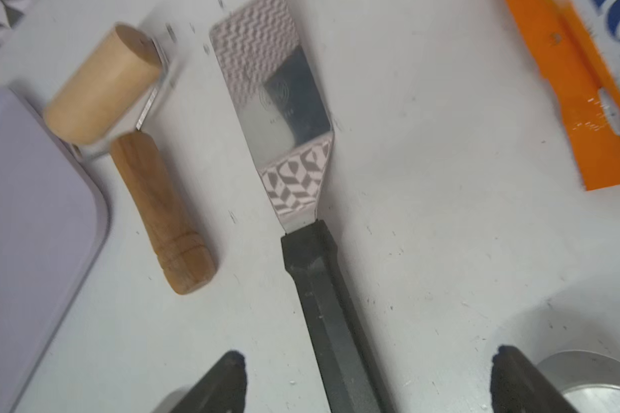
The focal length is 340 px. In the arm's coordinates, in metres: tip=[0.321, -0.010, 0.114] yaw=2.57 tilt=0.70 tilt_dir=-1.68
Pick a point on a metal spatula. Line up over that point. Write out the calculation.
Metal spatula: at (285, 122)
Spot straight below the gripper: (409, 291)
Error right in the image ≈ -0.074 m
Error up in the image ≈ 0.093 m
Image right, in the arm's axes = (cos(yaw), sin(yaw)) = (cos(2.57), sin(2.57)) = (-0.841, 0.541)
Image up, in the arm's axes = (-sin(yaw), cos(yaw)) = (-0.541, -0.841)
Move = error right × image right + error up × image up = -0.074 × (-0.841, 0.541) + 0.093 × (-0.541, -0.841) = (0.012, -0.118) m
Goal = tip + move = (0.321, -0.010) + (0.012, -0.118) = (0.333, -0.128) m
Distance to move = √(0.012² + (-0.118)²) = 0.119 m
Lined up to begin with (within 0.02 m)? 0.119 ≥ 0.02, so no
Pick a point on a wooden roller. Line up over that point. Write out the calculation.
Wooden roller: at (121, 68)
Spot straight below the gripper: (409, 291)
Error right in the image ≈ -0.196 m
Error up in the image ≈ 0.136 m
Image right, in the arm's axes = (cos(yaw), sin(yaw)) = (cos(2.57), sin(2.57)) = (-0.841, 0.541)
Image up, in the arm's axes = (-sin(yaw), cos(yaw)) = (-0.541, -0.841)
Move = error right × image right + error up × image up = -0.196 × (-0.841, 0.541) + 0.136 × (-0.541, -0.841) = (0.091, -0.220) m
Goal = tip + move = (0.321, -0.010) + (0.091, -0.220) = (0.412, -0.230) m
Distance to move = √(0.091² + (-0.220)²) = 0.238 m
Lined up to begin with (within 0.02 m)? 0.238 ≥ 0.02, so no
